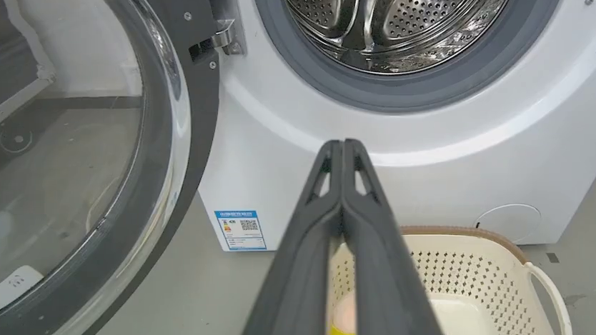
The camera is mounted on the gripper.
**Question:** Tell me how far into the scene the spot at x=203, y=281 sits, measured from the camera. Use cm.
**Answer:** about 67.6 centimeters

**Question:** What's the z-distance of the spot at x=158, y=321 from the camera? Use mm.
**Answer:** about 637 millimeters

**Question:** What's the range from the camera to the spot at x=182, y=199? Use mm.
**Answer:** about 398 millimeters

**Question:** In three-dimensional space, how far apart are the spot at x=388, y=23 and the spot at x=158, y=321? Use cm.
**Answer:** about 71.4 centimeters

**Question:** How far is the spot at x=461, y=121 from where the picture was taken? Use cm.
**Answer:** about 44.3 centimeters

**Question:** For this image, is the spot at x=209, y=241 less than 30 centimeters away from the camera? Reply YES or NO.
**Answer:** NO

